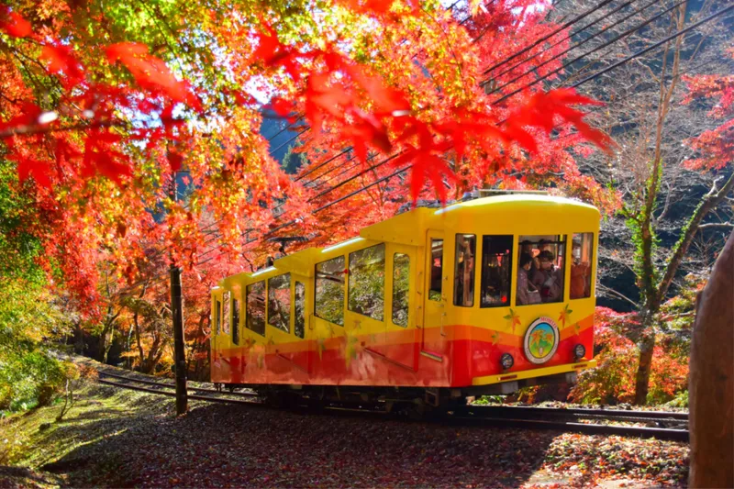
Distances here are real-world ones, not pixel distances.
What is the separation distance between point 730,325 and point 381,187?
13857 millimetres

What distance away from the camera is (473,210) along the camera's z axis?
8.15m

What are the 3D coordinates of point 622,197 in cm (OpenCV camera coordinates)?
(670, -123, 1697)

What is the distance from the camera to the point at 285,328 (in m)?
12.3

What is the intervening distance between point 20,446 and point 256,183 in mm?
9464

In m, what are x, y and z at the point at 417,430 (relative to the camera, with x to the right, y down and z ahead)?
(0.72, 2.62, 9.10)

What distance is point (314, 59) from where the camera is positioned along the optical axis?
6469mm

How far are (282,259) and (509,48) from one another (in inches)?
270

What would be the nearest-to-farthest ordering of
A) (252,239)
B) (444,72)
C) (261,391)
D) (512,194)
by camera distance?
(444,72), (512,194), (261,391), (252,239)

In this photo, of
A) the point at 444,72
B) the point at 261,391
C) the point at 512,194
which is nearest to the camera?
the point at 444,72

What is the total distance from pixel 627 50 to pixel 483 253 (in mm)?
9381

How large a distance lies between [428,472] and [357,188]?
1184 centimetres

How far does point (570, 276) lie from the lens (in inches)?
348

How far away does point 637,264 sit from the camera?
15.8m

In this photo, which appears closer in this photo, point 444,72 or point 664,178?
point 444,72

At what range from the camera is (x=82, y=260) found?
10.1 meters

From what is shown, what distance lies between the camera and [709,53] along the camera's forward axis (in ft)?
47.2

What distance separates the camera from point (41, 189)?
31.6 ft

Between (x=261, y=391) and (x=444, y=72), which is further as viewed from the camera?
(x=261, y=391)

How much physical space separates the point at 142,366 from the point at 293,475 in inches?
1187

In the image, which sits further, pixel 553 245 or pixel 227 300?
pixel 227 300

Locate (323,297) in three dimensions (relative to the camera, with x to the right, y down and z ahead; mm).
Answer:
(-729, 890, 10828)

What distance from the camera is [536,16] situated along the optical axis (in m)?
14.5
